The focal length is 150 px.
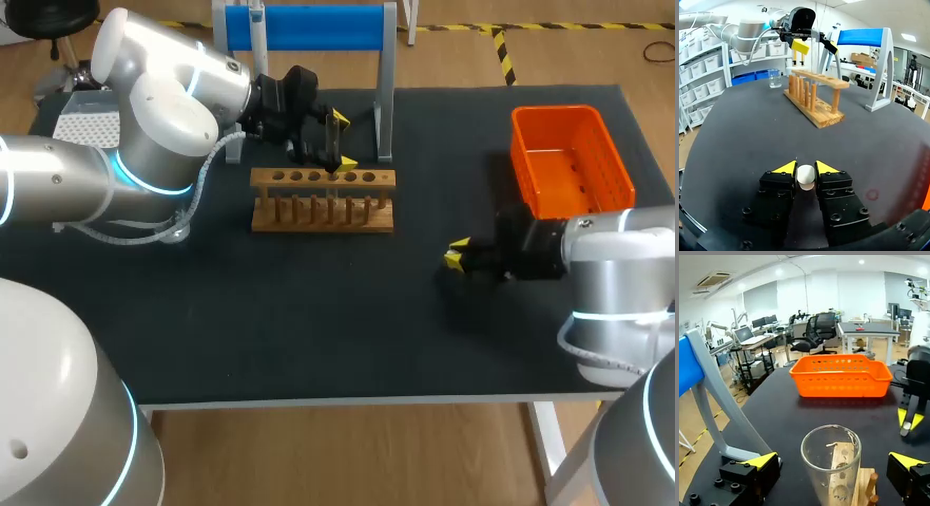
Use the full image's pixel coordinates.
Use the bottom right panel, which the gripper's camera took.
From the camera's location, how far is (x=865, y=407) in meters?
0.37

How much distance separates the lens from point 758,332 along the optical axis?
503.0 cm

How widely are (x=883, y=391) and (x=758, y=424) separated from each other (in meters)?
0.36

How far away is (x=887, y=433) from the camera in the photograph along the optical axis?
0.903 ft

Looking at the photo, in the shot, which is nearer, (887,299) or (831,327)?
(831,327)

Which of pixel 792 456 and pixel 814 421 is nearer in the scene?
pixel 792 456

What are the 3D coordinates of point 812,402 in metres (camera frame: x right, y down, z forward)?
(0.023, 0.063, 0.434)

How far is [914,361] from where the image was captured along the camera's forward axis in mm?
236

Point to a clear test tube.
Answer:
[831,481]

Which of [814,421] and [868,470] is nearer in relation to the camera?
[868,470]

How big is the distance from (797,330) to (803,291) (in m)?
2.12

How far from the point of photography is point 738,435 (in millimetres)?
351

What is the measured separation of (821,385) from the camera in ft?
1.38

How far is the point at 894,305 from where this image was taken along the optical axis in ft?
12.24

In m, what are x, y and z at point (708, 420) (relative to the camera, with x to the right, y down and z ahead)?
(-0.192, 0.068, 0.242)

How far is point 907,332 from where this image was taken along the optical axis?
3.54 m

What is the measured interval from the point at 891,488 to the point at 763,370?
263.6 centimetres

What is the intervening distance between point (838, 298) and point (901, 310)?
211.1 centimetres
